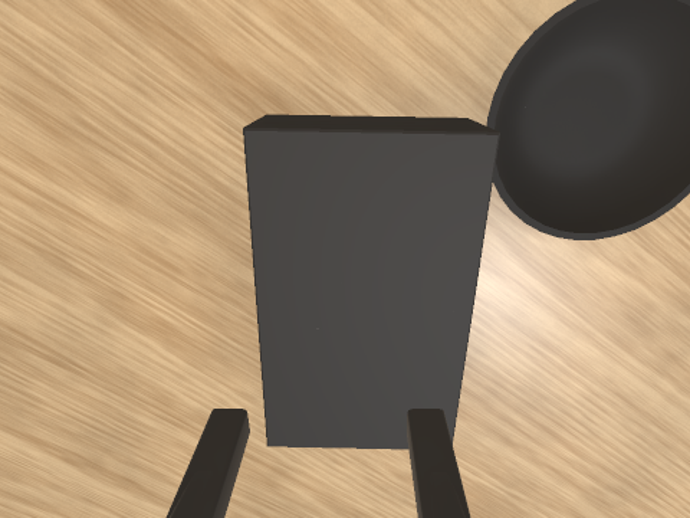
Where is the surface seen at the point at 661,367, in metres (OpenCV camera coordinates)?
(0.167, 0.057, 0.230)

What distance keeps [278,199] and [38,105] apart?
0.117 meters

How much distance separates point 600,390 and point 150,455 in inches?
10.21

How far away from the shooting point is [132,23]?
0.169 metres

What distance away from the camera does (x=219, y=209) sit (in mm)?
198

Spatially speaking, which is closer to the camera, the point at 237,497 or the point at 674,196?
the point at 674,196

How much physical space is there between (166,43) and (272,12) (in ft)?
0.144

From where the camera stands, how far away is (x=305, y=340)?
17.2 cm

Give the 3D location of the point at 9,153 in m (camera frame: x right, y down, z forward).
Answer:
(-0.145, -0.046, 0.189)

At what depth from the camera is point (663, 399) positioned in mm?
239

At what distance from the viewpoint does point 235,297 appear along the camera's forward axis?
0.216m

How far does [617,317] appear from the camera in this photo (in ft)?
0.717

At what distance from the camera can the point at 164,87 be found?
178 millimetres

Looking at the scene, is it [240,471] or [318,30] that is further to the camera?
[240,471]

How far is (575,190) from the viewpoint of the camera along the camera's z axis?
0.609 ft

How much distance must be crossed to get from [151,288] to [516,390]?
198 mm
